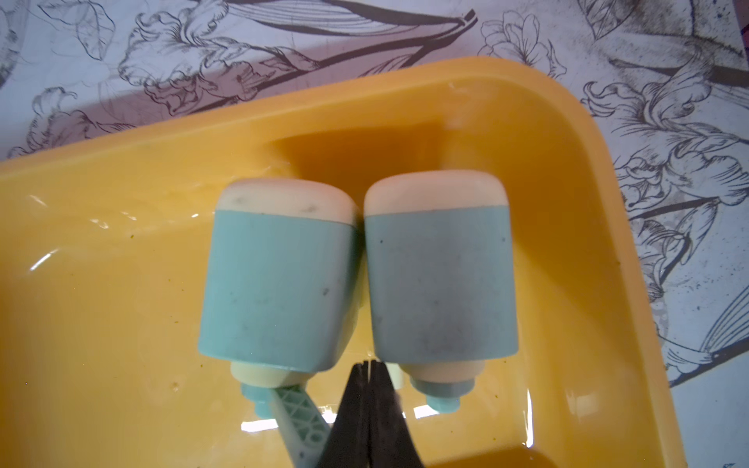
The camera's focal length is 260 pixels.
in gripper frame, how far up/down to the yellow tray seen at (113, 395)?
Go 8.8 cm down.

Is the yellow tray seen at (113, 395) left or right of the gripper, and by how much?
Best guess: 17.6 cm left.

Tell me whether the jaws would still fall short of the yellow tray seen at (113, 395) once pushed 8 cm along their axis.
No

